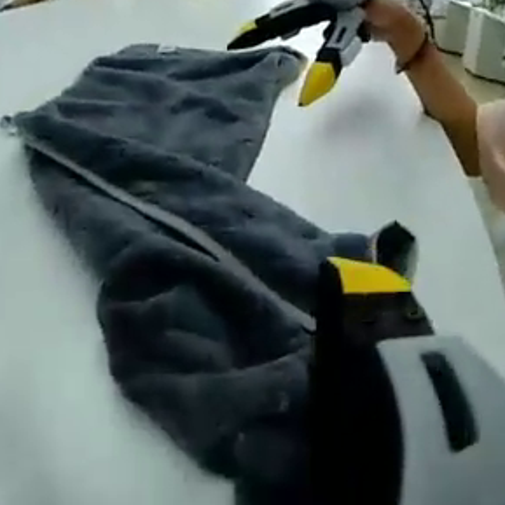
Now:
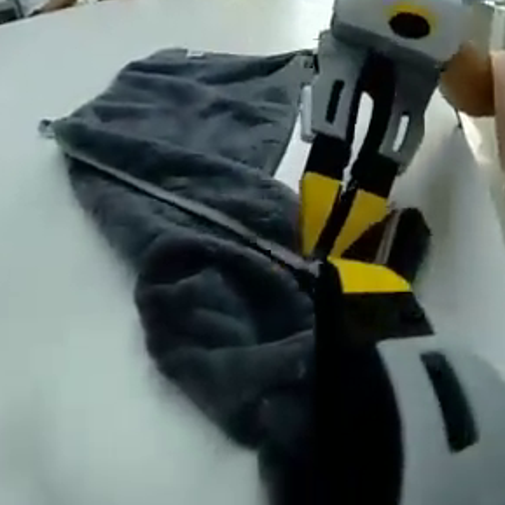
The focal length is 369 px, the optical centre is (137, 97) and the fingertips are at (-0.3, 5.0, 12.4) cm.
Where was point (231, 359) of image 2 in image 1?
[207, 386]
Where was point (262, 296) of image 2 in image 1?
[241, 316]
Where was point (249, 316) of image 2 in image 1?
[227, 338]
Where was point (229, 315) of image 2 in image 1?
[205, 337]
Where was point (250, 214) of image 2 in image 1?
[224, 223]
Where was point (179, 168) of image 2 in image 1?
[147, 171]
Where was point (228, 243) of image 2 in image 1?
[202, 255]
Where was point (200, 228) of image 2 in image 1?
[172, 237]
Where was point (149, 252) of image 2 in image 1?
[118, 260]
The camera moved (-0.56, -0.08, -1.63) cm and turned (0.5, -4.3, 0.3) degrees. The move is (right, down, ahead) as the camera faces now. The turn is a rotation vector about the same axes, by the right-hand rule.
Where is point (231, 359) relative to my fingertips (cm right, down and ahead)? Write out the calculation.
Match in image 1: (207, 386)
Lens distortion: too large to triangulate
Depth by eye: about 13.9 cm
Right of the camera: about 4.5 cm
Down from the camera: about 12.5 cm
Offset = (right, down, depth) - fingertips = (4.5, 12.5, 13.9) - (-0.3, 5.0, 12.4) = (4.8, 7.5, 1.5) cm
Between the fingers? no
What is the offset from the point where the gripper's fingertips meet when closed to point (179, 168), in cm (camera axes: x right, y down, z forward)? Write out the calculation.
Match in image 1: (147, 171)
Lens distortion: small
Without the rotation = (147, 171) rotated by (-0.5, 4.3, -0.3) degrees = (175, 175)
Shift in y = 175 - 168 = 7 px, too small to triangulate
Depth by eye: about 28.1 cm
Right of the camera = (x - centre x) * depth / focal length = (179 - 137) * 28.1 / 369 = 3.2 cm
Down from the camera = (y - centre y) * depth / focal length = (168 - 97) * 28.1 / 369 = 5.4 cm
Offset = (right, down, depth) - fingertips = (3.2, 5.4, 28.1) - (-0.3, 5.0, 12.4) = (3.5, 0.4, 15.7) cm
Between the fingers? no
